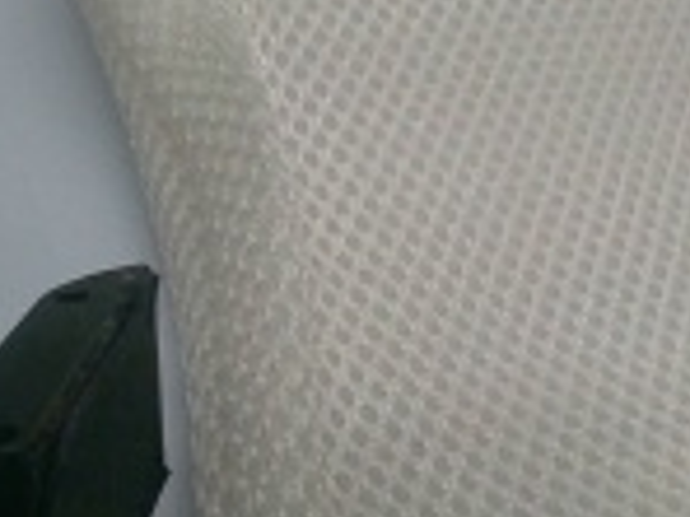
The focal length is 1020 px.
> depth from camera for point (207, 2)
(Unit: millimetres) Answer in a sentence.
The camera sees point (207, 2) at a depth of 208 millimetres.
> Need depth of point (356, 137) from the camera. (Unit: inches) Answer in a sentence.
Point (356, 137) has a depth from the camera of 7.5 inches.
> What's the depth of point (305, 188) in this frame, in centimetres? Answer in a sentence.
The range from the camera to point (305, 188) is 18.1 centimetres.
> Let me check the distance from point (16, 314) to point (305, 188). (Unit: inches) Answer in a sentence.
The distance separating point (16, 314) and point (305, 188) is roughly 2.2 inches.
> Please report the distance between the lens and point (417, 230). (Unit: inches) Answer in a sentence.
The z-distance from the camera to point (417, 230) is 7.0 inches.
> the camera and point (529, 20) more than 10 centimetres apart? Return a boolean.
true
